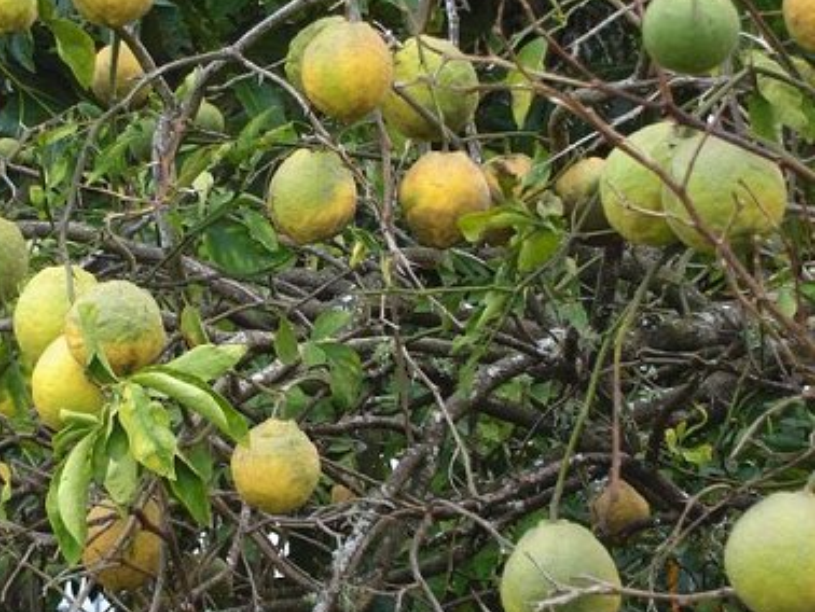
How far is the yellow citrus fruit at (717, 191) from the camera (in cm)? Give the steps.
Edges: (661, 192), (788, 192)
Physical span ≈ 10.4 cm
Span in the image = 788 − 661 = 127 px
Focal length ≈ 1990 px
Depth = focal length × physical span ÷ span in the image = 1990 × 10.4 ÷ 127 = 163.0 cm
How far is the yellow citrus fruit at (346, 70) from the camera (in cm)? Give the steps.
Edges: (346, 20), (346, 121)
Physical span ≈ 10.1 cm
Span in the image = 121 − 20 = 101 px
Depth = focal length × physical span ÷ span in the image = 1990 × 10.1 ÷ 101 = 199.0 cm
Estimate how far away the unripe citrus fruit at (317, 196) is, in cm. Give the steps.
Edges: (307, 148), (307, 244)
Physical span ≈ 9.9 cm
Span in the image = 244 − 148 = 96 px
Depth = focal length × physical span ÷ span in the image = 1990 × 9.9 ÷ 96 = 205.2 cm
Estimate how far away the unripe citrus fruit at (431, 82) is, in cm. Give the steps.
Edges: (430, 35), (430, 141)
Physical span ≈ 11.4 cm
Span in the image = 141 − 35 = 106 px
Depth = focal length × physical span ÷ span in the image = 1990 × 11.4 ÷ 106 = 214.0 cm
